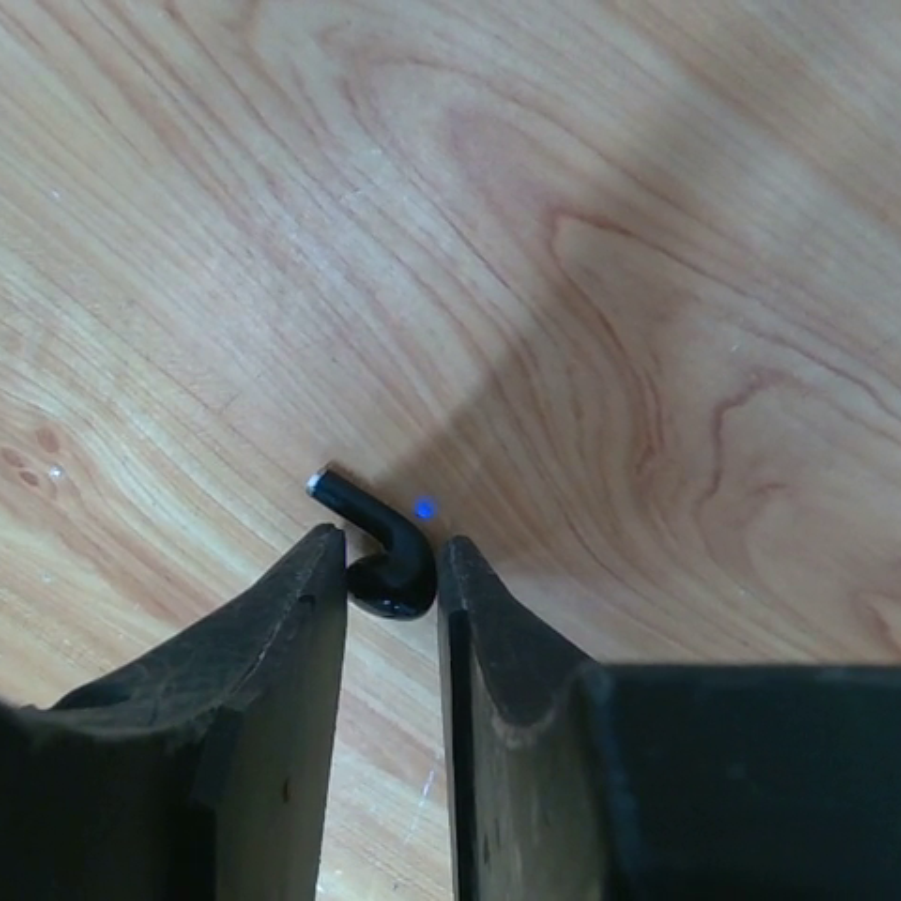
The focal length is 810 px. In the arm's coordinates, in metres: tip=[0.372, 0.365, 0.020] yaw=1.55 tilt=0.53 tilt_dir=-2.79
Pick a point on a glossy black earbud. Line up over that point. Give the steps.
Glossy black earbud: pixel (393, 573)
Where the gripper would land: (389, 543)
Offset right in the image ≈ 0.001 m
Offset up in the image ≈ -0.005 m
Image right, in the arm's axes = (cos(yaw), sin(yaw)) = (cos(1.55), sin(1.55)) = (0.021, 1.000)
Image up, in the arm's axes = (-sin(yaw), cos(yaw)) = (-1.000, 0.021)
Move = offset right · image right + offset up · image up = 0.001 · (0.021, 1.000) + (-0.005) · (-1.000, 0.021) = (0.005, 0.001) m
Goal = tip + move = (0.372, 0.365) + (0.005, 0.001) = (0.377, 0.366) m
Distance to move = √(0.005² + 0.001²) = 0.005 m
Lined up before the move (within 0.02 m)? 0.005 < 0.02, so yes
